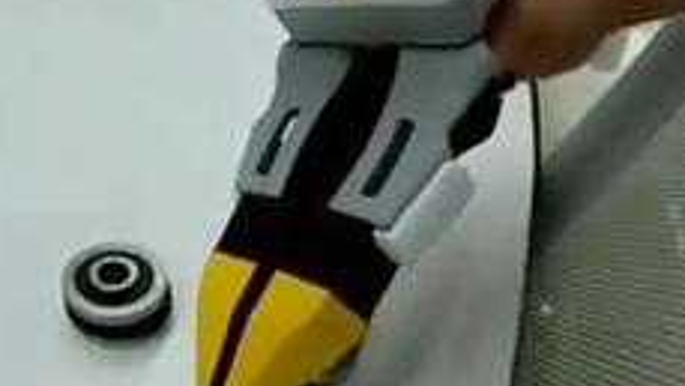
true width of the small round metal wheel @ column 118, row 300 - 4 cm
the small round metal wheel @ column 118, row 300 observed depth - 23 cm
